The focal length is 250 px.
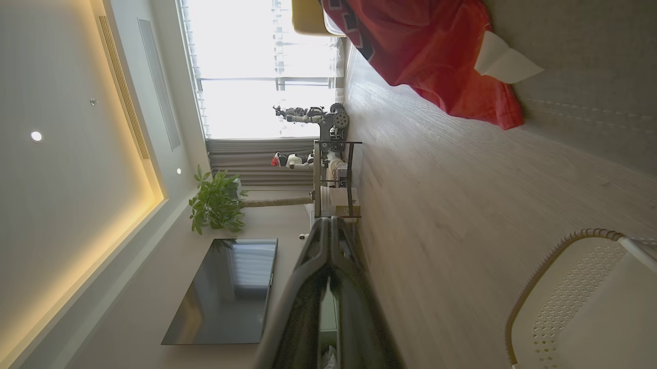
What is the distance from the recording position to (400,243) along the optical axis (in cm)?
149.7

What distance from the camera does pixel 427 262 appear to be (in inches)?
44.39

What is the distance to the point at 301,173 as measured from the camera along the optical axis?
13.976 ft

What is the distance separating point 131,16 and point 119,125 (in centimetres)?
133.9

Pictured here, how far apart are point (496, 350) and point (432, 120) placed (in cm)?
81.5

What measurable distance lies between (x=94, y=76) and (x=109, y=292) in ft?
7.549

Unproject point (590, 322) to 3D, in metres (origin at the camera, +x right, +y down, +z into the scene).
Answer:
(0.408, 0.215, 0.375)

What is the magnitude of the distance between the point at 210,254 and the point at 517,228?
308.2cm

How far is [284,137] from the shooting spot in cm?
411.3

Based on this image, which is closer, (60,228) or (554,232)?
(554,232)

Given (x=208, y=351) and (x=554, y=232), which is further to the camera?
(x=208, y=351)

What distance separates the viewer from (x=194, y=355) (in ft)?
6.863

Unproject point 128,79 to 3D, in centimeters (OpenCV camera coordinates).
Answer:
(-237.4, -125.4, 298.5)

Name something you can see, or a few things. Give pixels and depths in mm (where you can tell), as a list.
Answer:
- plant [215, 203]: 3713 mm
- clothing [437, 50]
- basket [580, 302]: 371 mm
- dark screen [226, 292]: 2481 mm
- metal rack [317, 171]

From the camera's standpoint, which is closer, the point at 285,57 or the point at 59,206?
the point at 59,206

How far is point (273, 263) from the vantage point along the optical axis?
2.731m

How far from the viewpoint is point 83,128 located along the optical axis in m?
2.538

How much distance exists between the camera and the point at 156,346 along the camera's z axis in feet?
7.108
